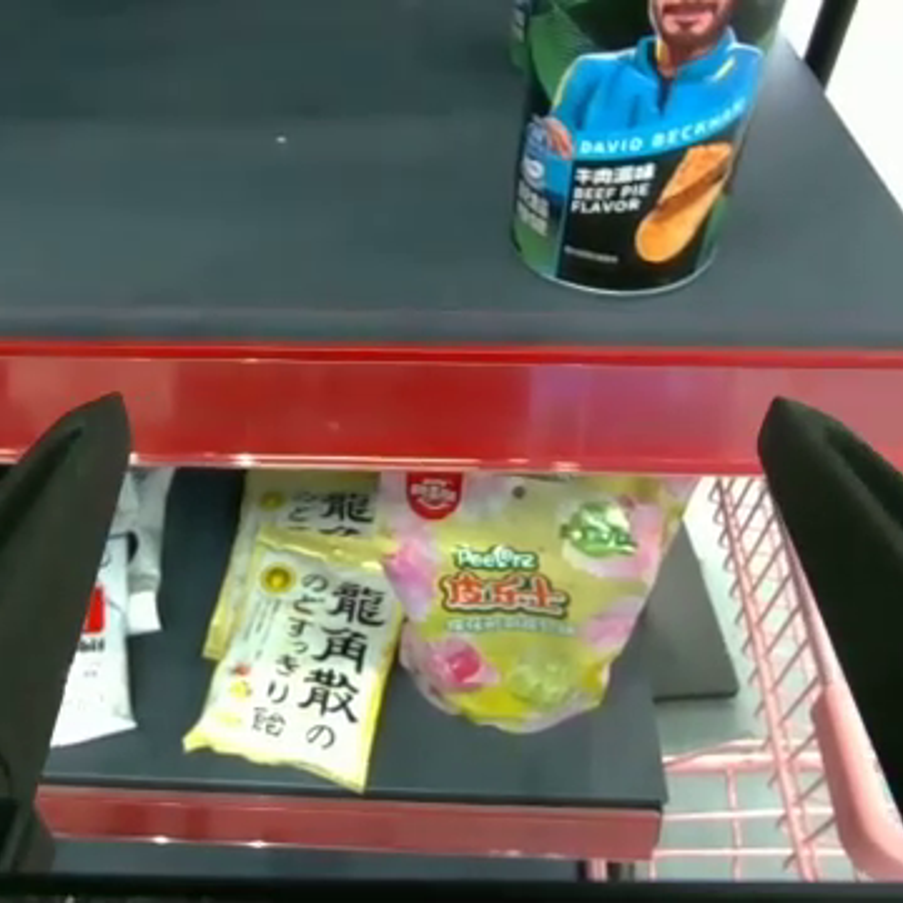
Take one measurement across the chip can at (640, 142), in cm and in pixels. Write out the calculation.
Physical size ~ 5.9 cm
Edges: (523, 135), (738, 149)
Size in pixels = sqrt((738 - 523)**2 + (149 - 135)**2) = 215 px
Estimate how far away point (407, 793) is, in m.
0.572
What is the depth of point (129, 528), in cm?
66.8
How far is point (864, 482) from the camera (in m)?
0.106
